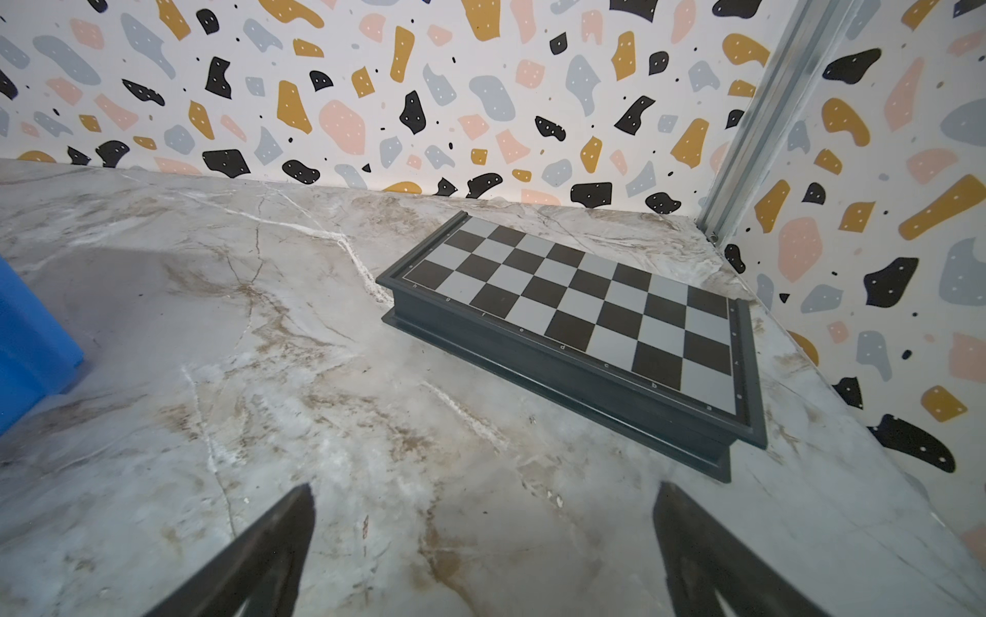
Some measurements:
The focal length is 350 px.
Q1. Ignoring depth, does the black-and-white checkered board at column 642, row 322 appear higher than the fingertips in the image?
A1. Yes.

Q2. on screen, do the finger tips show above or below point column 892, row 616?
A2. Above.

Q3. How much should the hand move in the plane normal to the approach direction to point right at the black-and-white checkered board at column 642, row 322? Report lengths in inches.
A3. Right by 4.2 inches, down by 1.1 inches.

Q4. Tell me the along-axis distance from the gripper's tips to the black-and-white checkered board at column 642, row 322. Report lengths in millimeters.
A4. About 140 millimeters.

